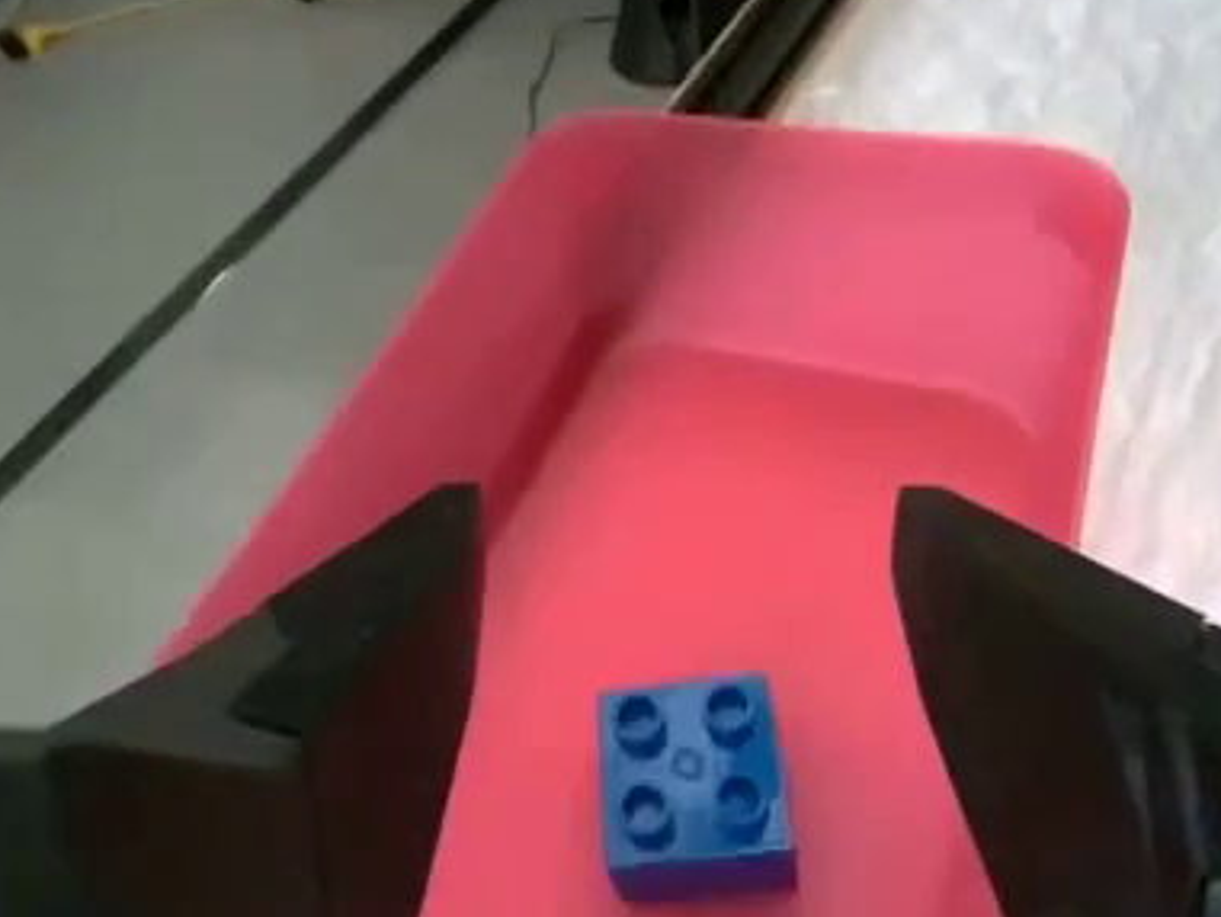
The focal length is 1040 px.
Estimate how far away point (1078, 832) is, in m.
0.072
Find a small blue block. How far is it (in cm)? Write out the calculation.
Location: (697, 825)
Edges: (602, 799), (784, 779)
Size in pixels = √((784 − 602)² + (799 − 779)²) = 183 px
Physical size ≈ 3.2 cm
Distance = focal length × physical size / size in pixels = 1040 × 3.2 / 183 = 18.2 cm
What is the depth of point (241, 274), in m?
1.741
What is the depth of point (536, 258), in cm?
24.8
